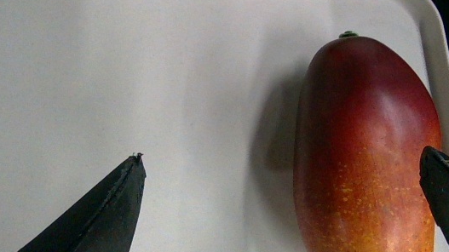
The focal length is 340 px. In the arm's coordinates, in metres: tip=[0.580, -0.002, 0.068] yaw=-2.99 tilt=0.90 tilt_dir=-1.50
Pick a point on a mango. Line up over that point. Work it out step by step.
Mango: pixel (365, 160)
Where the gripper would land: (252, 181)
Gap right in the picture ≈ 0.038 m
Gap up in the picture ≈ 0.001 m
Picture right, in the arm's axes = (cos(yaw), sin(yaw)) = (cos(-2.99), sin(-2.99)) = (-0.989, -0.151)
Picture up, in the arm's axes = (-sin(yaw), cos(yaw)) = (0.151, -0.989)
Move = gap right · picture right + gap up · picture up = 0.038 · (-0.989, -0.151) + 0.001 · (0.151, -0.989) = (-0.037, -0.007) m
New position = tip + move = (0.580, -0.002) + (-0.037, -0.007) = (0.543, -0.009) m
Length of the move = √((-0.037)² + (-0.007)²) = 0.038 m
Already lined up (within 0.02 m)? 0.038 ≥ 0.02, so no
